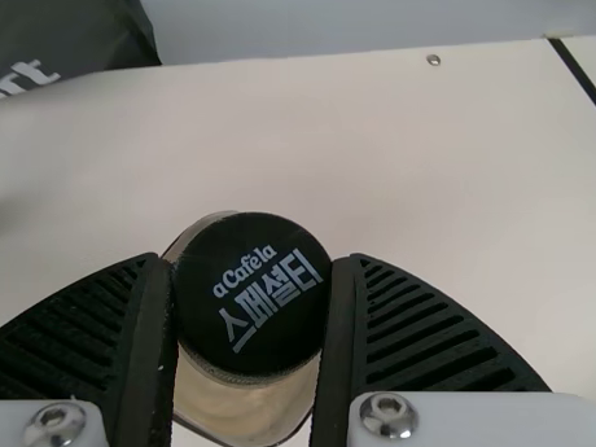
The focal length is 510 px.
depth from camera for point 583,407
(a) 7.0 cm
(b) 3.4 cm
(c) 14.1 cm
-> (a)
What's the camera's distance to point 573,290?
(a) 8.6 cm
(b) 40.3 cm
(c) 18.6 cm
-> (b)
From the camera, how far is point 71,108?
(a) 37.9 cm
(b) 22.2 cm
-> (a)
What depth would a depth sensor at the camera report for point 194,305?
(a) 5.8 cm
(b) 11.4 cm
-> (b)
